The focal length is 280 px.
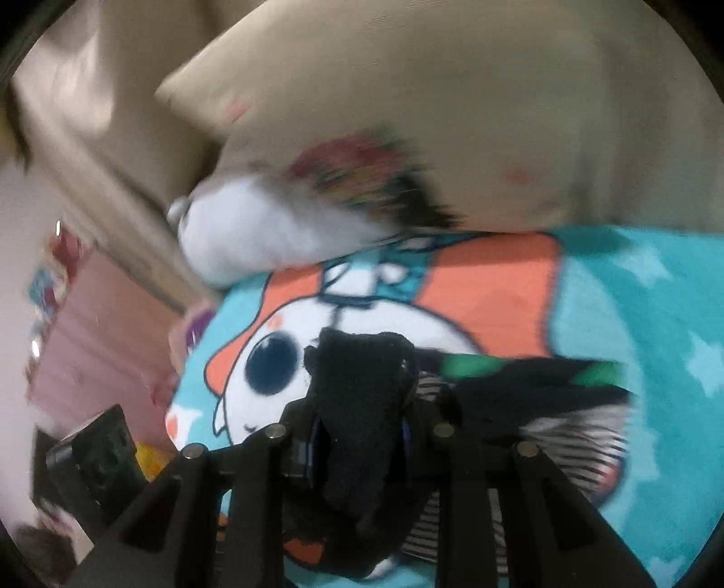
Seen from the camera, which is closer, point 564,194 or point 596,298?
point 596,298

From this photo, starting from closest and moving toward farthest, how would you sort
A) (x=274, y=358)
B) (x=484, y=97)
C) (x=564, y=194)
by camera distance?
(x=484, y=97) < (x=564, y=194) < (x=274, y=358)

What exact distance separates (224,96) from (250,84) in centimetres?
4.2

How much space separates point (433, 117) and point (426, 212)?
4.27 inches

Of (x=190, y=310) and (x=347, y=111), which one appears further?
(x=190, y=310)

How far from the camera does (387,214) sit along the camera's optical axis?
27.0cm

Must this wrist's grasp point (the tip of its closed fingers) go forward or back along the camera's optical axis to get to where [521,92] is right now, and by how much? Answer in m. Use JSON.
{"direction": "back", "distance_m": 0.021}

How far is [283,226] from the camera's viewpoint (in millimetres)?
353

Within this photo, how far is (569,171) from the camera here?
0.172 meters

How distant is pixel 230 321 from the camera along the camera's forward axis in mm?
471

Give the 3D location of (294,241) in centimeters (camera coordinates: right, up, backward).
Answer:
(-8.9, 8.6, -36.6)

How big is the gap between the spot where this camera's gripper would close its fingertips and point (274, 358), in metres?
0.251

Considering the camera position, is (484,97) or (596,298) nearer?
(484,97)

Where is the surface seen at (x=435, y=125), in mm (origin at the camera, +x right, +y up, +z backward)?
(49, 115, -147)

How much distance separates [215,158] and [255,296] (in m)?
0.273

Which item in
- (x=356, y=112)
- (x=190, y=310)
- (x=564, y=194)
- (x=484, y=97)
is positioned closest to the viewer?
(x=484, y=97)

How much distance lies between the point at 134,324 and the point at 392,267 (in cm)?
173.1

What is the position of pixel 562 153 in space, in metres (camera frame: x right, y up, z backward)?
(0.156, 0.116, -0.148)

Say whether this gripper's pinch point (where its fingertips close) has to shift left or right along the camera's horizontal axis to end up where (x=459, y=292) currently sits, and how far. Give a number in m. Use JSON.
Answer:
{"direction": "right", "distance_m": 0.093}

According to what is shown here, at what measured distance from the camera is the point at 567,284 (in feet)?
0.634

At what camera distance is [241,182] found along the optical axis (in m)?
0.343

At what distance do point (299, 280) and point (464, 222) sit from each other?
10.39 inches

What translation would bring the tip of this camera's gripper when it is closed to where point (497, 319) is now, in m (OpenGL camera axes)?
(0.116, 0.023, -0.089)

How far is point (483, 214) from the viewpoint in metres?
0.229

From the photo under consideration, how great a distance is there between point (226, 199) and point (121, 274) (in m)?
1.569

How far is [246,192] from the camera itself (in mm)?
339

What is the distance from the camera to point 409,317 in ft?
0.886
